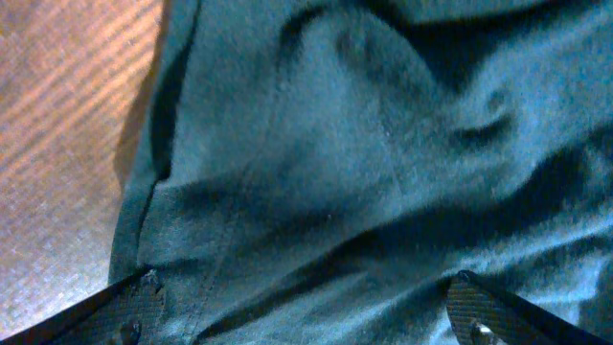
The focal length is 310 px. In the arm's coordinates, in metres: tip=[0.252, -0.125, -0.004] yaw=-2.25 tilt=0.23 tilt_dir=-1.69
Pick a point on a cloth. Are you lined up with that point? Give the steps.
Cloth: at (374, 154)
Where the gripper would land: (299, 273)
Offset right in the picture ≈ 0.021 m
Offset up in the picture ≈ 0.039 m
Picture right, in the arm's axes = (cos(yaw), sin(yaw)) = (cos(-2.25), sin(-2.25)) = (-0.628, -0.778)
Picture up, in the arm's axes = (-sin(yaw), cos(yaw)) = (0.778, -0.628)
Move = offset right · picture right + offset up · picture up = 0.021 · (-0.628, -0.778) + 0.039 · (0.778, -0.628) = (0.017, -0.041) m
New position = tip + move = (0.252, -0.125) + (0.017, -0.041) = (0.269, -0.166) m
Distance to move = √(0.017² + (-0.041)²) = 0.044 m
Lined up (within 0.02 m)? 0.044 ≥ 0.02, so no
